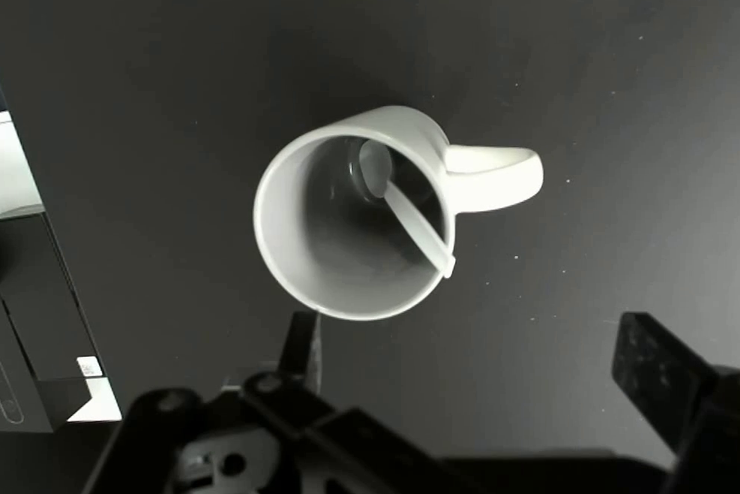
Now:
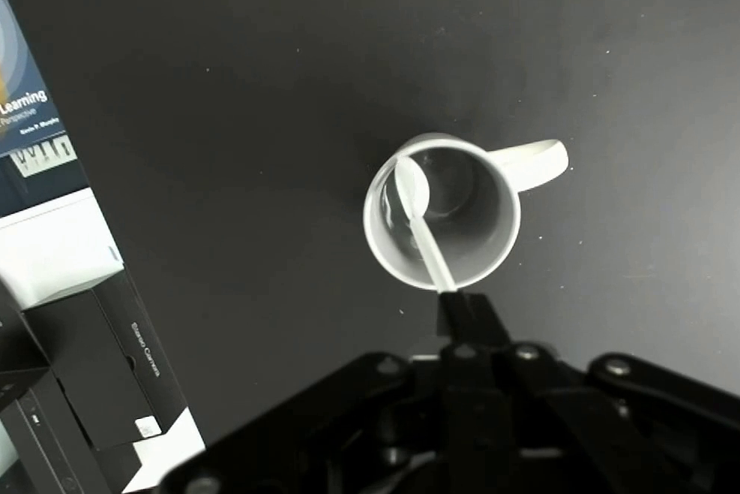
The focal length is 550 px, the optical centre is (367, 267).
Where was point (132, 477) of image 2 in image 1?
[78, 408]
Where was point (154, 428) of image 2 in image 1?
[95, 369]
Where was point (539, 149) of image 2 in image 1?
[509, 161]
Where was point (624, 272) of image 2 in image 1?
[611, 315]
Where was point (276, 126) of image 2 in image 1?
[219, 69]
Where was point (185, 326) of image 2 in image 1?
[105, 281]
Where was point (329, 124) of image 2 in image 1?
[281, 76]
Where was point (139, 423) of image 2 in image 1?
[80, 361]
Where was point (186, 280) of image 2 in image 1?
[108, 231]
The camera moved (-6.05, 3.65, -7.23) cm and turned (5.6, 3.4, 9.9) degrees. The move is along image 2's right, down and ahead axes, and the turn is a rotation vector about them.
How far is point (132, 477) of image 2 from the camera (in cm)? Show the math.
In image 1: (78, 408)
Lens distortion: small
Without the rotation = (78, 408) rotated by (-5.6, -3.4, -9.9) degrees = (59, 527)
Parallax in x = 59 - 132 = -73 px
Pixels from centre = 59 - 367 = -308 px
Depth = (focal length * move right - pixels from centre * move ahead) / parallax = (550 * (-6.05) - (-308) * (-7.23)) / (-73) = (-3327.5 - 2226.84) / (-73) = -5554.34 / (-73) = 76.1 cm
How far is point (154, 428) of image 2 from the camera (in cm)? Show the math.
In image 1: (95, 369)
Lens distortion: small
Without the rotation = (95, 369) rotated by (-5.6, -3.4, -9.9) degrees = (73, 481)
Parallax in x = 73 - 154 = -81 px
Pixels from centre = 73 - 367 = -294 px
Depth = (focal length * move right - pixels from centre * move ahead) / parallax = (550 * (-6.05) - (-294) * (-7.23)) / (-81) = (-3327.5 - 2125.62) / (-81) = -5453.12 / (-81) = 67.3 cm
